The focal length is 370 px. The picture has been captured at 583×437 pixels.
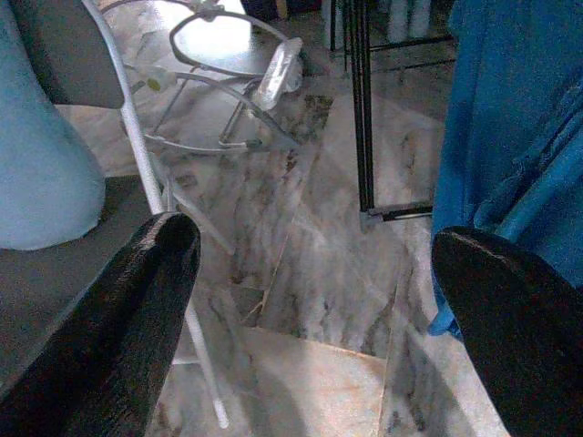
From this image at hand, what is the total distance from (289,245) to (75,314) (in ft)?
2.925

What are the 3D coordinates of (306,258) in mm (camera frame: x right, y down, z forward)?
(27, 97, 925)

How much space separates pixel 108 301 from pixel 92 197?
1.712 ft

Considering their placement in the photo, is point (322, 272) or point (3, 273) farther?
point (322, 272)

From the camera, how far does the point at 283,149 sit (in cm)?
113.0

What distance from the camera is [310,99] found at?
1.238m

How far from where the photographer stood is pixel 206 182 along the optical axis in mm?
1098

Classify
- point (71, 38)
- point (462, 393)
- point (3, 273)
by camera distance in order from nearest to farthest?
point (71, 38) < point (3, 273) < point (462, 393)

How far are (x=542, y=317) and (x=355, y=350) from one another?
78.2cm

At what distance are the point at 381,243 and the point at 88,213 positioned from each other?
0.646 m

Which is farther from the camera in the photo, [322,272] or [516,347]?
[322,272]

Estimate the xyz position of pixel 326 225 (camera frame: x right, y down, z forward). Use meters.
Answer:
(0.081, 0.016, 0.969)

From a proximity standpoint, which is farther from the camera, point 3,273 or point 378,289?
point 378,289

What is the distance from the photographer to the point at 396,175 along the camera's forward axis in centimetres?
103.1

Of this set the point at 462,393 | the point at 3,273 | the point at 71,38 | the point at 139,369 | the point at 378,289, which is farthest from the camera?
the point at 378,289

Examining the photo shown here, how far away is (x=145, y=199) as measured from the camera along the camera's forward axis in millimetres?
599

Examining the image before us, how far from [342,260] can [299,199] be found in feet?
0.722

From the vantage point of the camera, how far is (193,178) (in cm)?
111.3

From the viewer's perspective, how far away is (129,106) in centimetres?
47.7

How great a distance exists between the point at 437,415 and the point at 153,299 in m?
0.797

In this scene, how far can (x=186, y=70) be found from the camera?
1429 mm

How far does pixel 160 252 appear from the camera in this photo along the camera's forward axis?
77 mm

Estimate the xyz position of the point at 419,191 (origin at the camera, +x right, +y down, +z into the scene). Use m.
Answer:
(0.333, -0.074, 0.994)
